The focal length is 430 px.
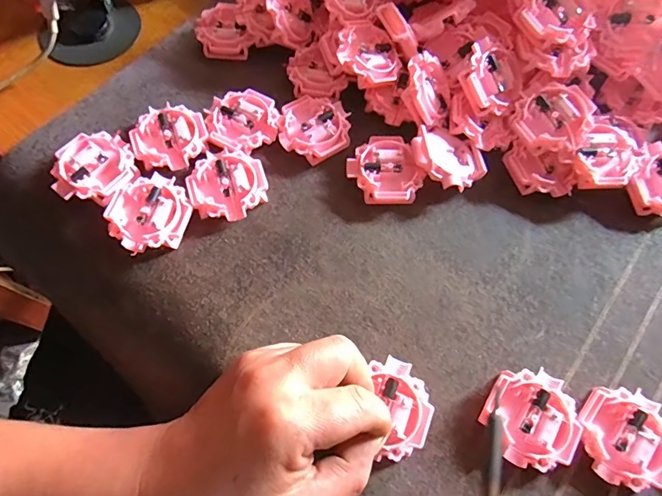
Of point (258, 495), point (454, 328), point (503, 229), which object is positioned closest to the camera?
point (258, 495)

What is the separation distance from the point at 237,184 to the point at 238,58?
0.429ft

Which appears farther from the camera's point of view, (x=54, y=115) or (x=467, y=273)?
(x=54, y=115)

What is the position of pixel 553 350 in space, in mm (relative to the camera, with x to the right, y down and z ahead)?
(143, 66, 279)

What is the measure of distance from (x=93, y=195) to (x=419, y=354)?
240 millimetres

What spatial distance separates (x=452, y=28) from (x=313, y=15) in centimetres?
11.5

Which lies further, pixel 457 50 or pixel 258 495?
pixel 457 50

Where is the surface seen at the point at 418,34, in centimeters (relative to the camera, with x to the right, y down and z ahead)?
(6.7, -16.4, 33.2)

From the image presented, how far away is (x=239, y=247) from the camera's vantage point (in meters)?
0.295

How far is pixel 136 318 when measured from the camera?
0.916 ft

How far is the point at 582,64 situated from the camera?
1.022 feet

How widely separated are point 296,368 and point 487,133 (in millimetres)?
225

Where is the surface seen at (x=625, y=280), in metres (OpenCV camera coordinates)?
(0.204, 0.023, 0.300)

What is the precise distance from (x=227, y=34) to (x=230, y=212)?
163 mm

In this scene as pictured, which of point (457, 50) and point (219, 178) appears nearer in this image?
point (219, 178)

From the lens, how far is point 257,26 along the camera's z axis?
1.146ft

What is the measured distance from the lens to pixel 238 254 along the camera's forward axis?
0.292 meters

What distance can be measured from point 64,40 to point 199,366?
0.296m

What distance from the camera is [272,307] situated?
27.9cm

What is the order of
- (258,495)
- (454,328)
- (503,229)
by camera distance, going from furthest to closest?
(503,229)
(454,328)
(258,495)

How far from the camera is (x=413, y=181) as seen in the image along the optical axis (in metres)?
0.305

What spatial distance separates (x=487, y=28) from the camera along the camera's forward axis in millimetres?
340

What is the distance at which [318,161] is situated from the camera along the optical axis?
319 millimetres
